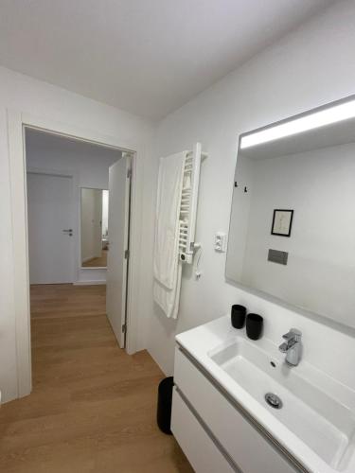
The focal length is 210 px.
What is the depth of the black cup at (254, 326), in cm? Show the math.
Endpoints: (255, 313), (253, 340)
Physical size ≈ 14.6 cm
Size in pixels = √((255 - 253)² + (340 - 313)²) = 27 px
Depth = focal length × physical size / size in pixels = 210 × 14.6 / 27 = 113.6 cm
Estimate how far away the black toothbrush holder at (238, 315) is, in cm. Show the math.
Endpoints: (239, 304), (237, 329)
Physical size ≈ 14.6 cm
Size in pixels = √((239 - 237)² + (329 - 304)²) = 25 px
Depth = focal length × physical size / size in pixels = 210 × 14.6 / 25 = 122.6 cm
